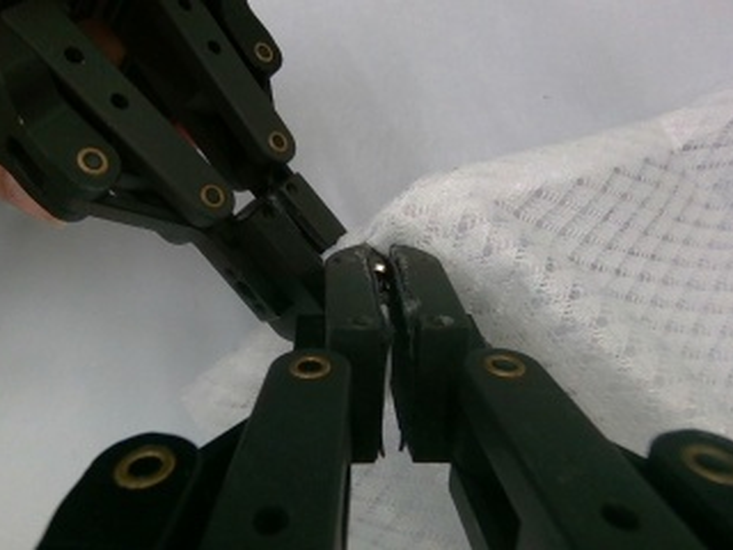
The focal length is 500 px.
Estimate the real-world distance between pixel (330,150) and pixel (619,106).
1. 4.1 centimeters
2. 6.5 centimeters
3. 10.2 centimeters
3
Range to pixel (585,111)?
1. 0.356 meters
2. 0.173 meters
2
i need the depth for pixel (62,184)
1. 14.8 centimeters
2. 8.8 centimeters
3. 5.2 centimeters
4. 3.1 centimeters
2
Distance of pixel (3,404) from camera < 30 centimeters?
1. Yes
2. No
1
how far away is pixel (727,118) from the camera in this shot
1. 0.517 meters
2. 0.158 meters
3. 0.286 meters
2
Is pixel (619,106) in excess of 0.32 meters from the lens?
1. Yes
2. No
2
